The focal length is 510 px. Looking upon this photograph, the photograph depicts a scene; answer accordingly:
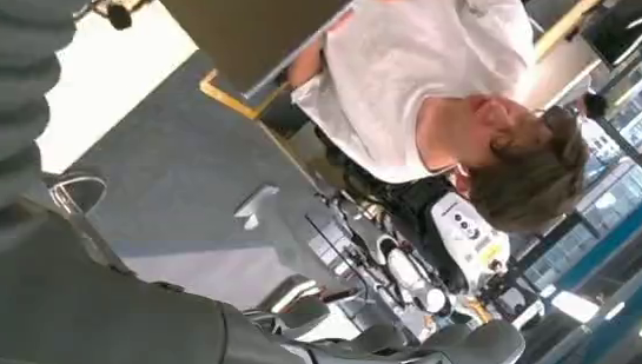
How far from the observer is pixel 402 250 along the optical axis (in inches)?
83.81

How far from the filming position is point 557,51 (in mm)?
2846

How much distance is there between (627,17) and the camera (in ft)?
9.031

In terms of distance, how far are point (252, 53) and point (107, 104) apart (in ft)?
1.258

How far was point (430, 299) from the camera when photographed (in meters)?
2.036

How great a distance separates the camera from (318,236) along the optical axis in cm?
447.0

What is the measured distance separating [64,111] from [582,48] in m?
2.887

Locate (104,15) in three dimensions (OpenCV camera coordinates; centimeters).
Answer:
(-21.6, -16.8, 55.1)

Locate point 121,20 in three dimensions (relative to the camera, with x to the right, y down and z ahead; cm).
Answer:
(-20.1, -16.5, 55.6)

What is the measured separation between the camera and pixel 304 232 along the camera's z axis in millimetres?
4486

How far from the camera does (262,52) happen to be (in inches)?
14.11

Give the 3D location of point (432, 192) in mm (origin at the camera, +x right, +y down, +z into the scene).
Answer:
(491, 46, 2184)

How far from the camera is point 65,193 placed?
2.105m

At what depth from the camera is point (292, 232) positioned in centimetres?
452.1

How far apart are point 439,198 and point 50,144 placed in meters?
1.730
